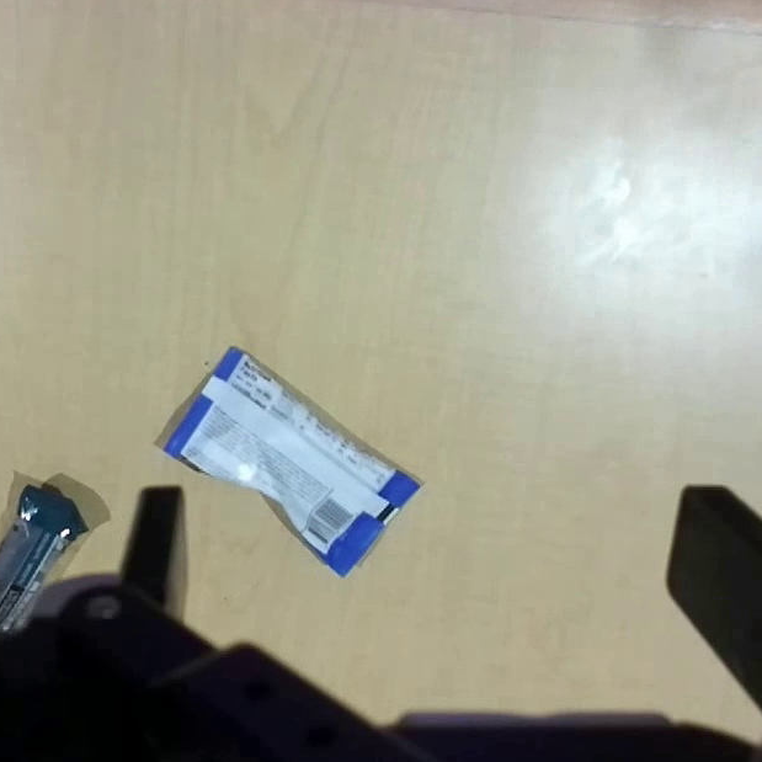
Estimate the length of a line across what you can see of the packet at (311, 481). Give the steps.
Real span: about 13.9 cm
Opposite edges: (194, 393), (381, 535)
Span in pixels = sqrt((381 - 194)^2 + (535 - 393)^2) = 235 px
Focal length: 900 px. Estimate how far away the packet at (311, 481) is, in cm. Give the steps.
Distance = focal length * real span / span in pixels = 900 * 13.9 / 235 = 53.2 cm
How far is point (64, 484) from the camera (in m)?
0.537
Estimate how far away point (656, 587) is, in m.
0.564
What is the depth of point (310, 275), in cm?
49.9
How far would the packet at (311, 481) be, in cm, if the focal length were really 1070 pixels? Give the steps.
Distance = focal length * real span / span in pixels = 1070 * 13.9 / 235 = 63.3 cm
